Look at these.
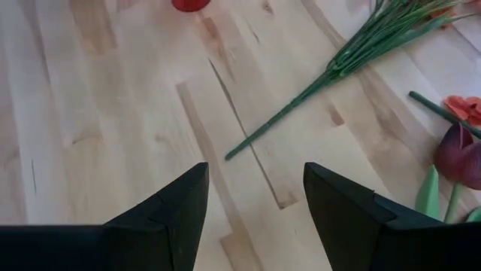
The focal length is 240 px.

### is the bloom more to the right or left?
Right

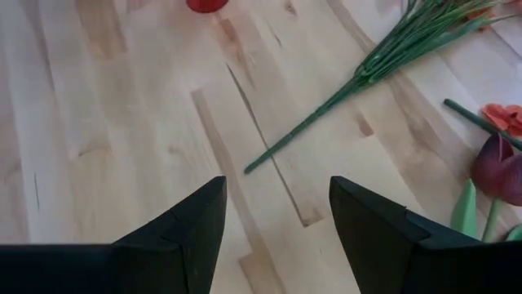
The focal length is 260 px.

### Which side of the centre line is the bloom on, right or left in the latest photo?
Right

